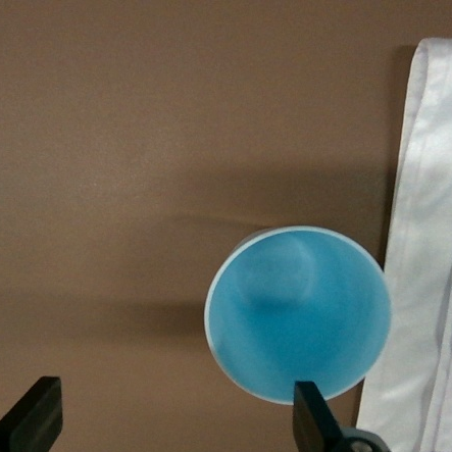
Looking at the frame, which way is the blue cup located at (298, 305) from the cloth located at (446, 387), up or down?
Up
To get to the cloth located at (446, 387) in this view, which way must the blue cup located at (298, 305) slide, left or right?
Right
